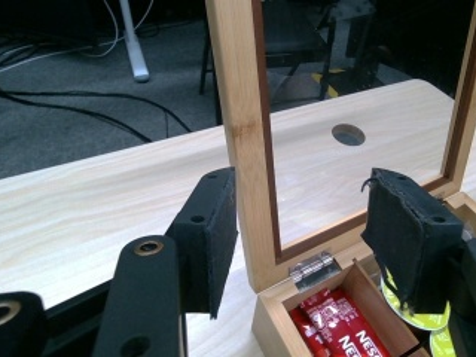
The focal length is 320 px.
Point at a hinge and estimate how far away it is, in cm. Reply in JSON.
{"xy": [317, 268], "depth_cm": 24.1}
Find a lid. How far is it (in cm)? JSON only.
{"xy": [305, 149], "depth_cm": 20.9}
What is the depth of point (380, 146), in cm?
25.0
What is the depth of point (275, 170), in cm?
20.3
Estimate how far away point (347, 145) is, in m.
0.230
